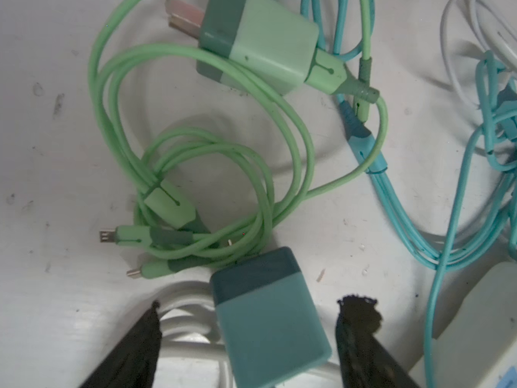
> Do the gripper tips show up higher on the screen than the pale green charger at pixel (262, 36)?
No.
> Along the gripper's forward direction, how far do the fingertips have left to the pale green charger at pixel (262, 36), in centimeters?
Around 5.1 cm to go.
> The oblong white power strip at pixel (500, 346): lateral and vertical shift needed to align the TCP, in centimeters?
You'd go 13.7 cm right and 5.2 cm down.
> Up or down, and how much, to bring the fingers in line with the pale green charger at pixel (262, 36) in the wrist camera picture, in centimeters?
8.7 cm up in the wrist view.
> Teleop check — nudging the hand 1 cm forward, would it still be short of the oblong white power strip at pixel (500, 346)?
Yes
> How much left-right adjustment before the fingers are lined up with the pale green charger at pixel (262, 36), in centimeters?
Maybe 0.8 cm right.
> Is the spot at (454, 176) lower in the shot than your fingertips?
No.
